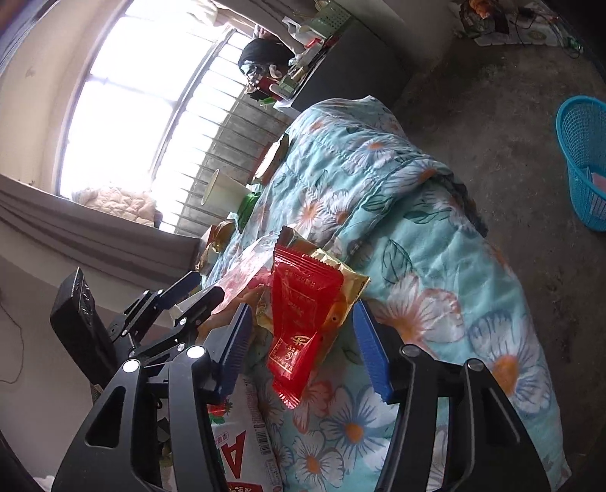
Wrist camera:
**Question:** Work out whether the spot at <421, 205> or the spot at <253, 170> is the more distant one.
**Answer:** spot at <253, 170>

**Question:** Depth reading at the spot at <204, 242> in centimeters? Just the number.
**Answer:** 122.9

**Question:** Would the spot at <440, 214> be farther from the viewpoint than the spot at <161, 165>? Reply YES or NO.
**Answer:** NO

